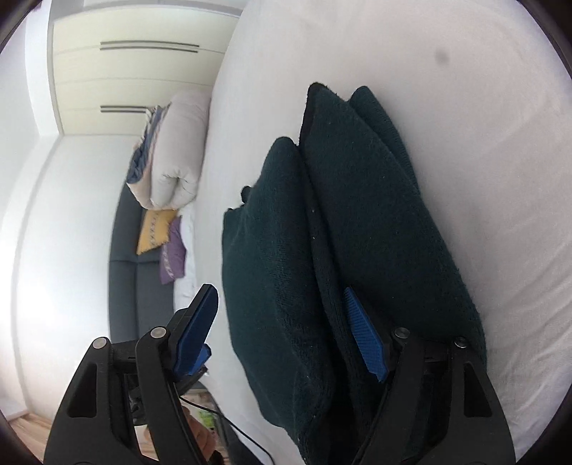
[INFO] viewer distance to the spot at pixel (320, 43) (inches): 6.6
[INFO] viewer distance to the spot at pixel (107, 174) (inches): 74.2
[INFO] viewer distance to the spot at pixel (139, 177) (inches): 41.3
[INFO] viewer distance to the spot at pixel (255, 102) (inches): 13.1
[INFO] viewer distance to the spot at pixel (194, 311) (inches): 3.4
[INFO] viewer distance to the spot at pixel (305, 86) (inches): 7.8
